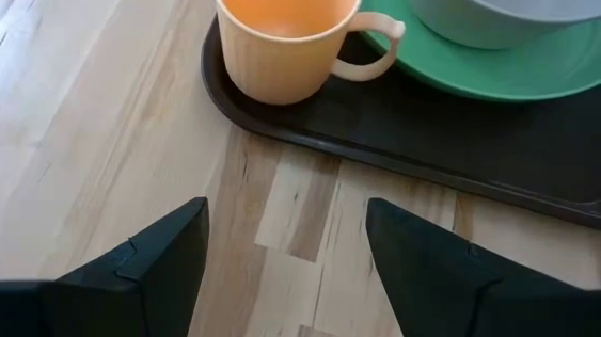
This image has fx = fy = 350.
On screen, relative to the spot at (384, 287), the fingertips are higher.
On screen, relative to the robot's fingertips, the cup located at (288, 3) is higher.
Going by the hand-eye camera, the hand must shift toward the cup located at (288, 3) up.
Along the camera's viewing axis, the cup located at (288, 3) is 25.6 centimeters out.
